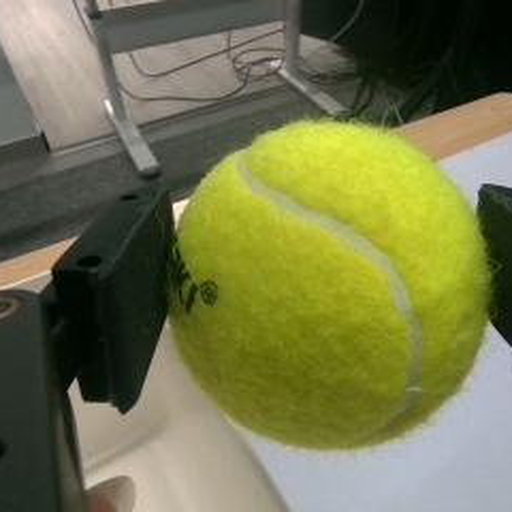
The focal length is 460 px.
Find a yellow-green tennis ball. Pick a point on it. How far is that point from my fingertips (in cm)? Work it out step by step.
Where the fingertips would meet: at (314, 235), depth ≈ 10.8 cm
Yellow-green tennis ball: at (333, 282), depth ≈ 8.1 cm
Forward = object depth − fingertip depth = 8.1 − 10.8 = -2.7 cm
Right of the fingertips ≈ 0.2 cm
Down from the fingertips ≈ 0.9 cm
Total distance = √(forward² + right² + down²) = √((-2.7)² + 0.2² + 0.9²) = 2.9 cm
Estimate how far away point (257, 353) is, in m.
0.086
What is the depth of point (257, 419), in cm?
9.4
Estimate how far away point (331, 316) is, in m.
0.081
